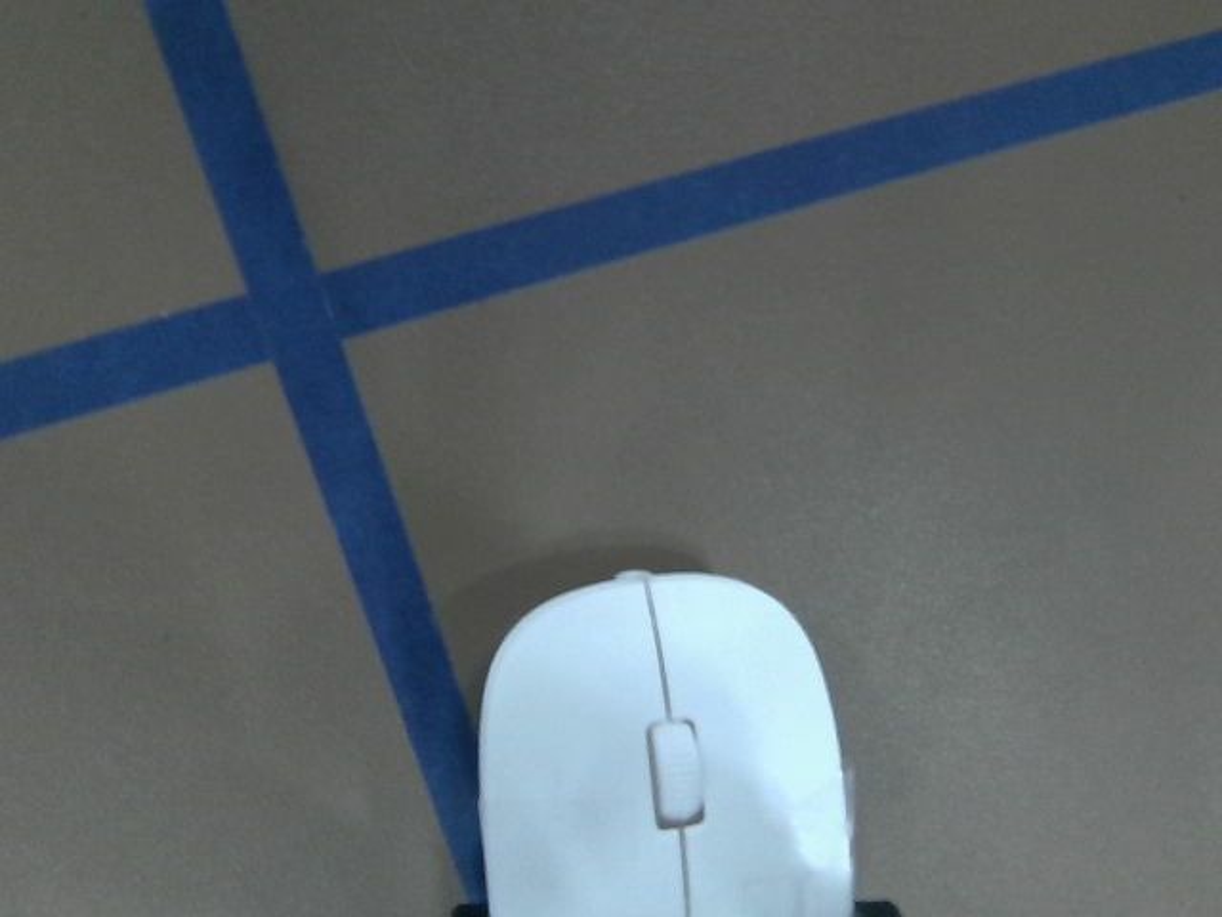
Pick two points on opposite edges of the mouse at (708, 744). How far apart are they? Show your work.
Actual size ≈ 5.7 cm
Endpoints: (480, 744), (839, 744)
Size in pixels = 839 - 480 = 359 px
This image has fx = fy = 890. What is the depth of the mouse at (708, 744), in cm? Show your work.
Depth = focal length × actual size / size in pixels = 890 × 5.7 / 359 = 14.1 cm
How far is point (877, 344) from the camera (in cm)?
15.7
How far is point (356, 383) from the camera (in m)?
0.141
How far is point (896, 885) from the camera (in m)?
0.176
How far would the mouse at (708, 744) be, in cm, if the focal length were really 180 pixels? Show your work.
Depth = focal length × actual size / size in pixels = 180 × 5.7 / 359 = 2.9 cm
